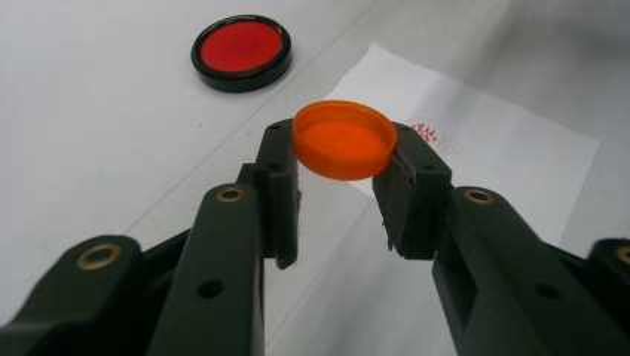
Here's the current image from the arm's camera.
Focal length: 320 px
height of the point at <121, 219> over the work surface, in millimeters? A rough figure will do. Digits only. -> 0
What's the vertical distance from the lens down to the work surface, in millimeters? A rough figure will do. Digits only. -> 151
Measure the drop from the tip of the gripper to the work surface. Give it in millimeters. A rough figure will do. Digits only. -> 61
